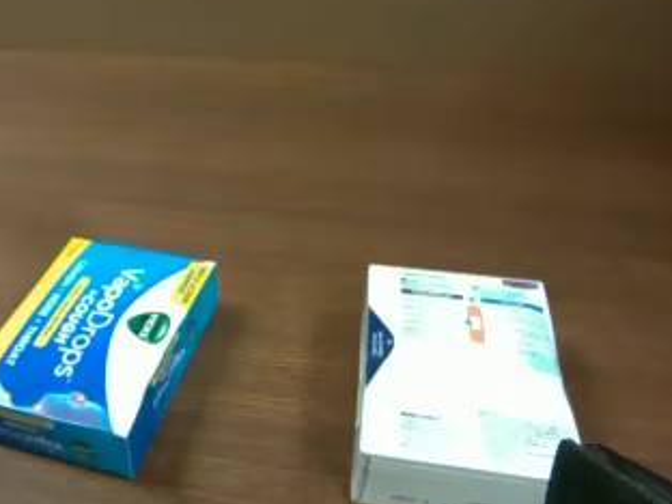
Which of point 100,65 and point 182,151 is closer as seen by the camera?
point 182,151

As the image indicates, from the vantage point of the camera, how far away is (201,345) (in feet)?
1.11

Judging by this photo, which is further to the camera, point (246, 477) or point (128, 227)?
point (128, 227)

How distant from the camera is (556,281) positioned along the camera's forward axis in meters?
0.40

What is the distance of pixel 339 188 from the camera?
0.46m

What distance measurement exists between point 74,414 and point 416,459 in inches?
5.16

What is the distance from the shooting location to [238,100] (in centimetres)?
54.4

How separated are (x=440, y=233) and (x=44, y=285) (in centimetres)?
22.7

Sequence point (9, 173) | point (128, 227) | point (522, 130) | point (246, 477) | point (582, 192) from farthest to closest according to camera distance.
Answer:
point (522, 130) → point (582, 192) → point (9, 173) → point (128, 227) → point (246, 477)

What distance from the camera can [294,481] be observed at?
0.940ft

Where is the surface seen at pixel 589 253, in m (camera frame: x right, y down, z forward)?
(0.142, 0.000, 0.423)

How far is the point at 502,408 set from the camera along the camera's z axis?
0.915 feet

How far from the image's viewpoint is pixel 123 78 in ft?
1.85

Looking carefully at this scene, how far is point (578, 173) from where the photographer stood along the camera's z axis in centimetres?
49.1

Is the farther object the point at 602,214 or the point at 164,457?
the point at 602,214

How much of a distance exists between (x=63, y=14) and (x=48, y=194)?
0.25 metres

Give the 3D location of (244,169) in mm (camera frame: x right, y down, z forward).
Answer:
(-62, -56, 466)

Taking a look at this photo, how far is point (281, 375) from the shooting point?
32.8 cm

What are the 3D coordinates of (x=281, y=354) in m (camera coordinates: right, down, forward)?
(-0.027, 0.049, 0.339)

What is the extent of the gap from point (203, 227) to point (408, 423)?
0.19m

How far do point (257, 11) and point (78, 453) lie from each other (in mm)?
427

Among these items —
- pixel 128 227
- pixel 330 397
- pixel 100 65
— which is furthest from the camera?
pixel 100 65

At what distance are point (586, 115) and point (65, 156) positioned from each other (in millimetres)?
390
